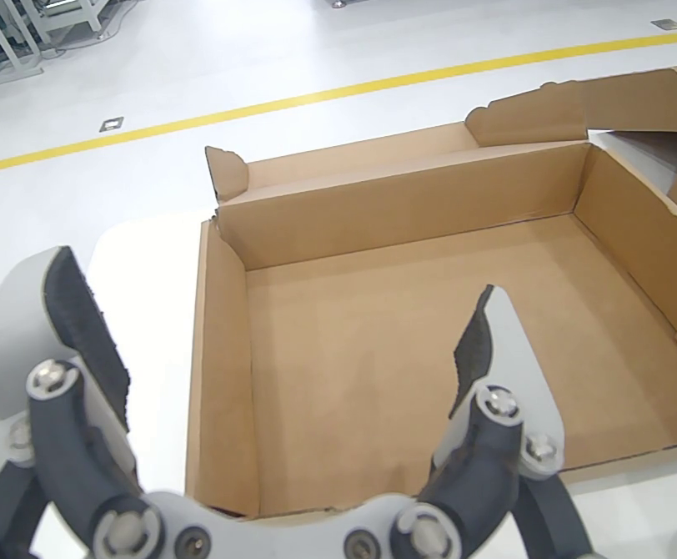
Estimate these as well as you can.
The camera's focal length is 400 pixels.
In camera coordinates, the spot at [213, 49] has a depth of 97.7 in.
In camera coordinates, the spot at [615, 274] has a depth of 12.9 in.
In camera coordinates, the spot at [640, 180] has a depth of 11.8 in.
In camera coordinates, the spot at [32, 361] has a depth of 3.2 in.
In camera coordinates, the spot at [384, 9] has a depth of 101.3 in.
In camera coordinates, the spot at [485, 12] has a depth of 94.8 in.
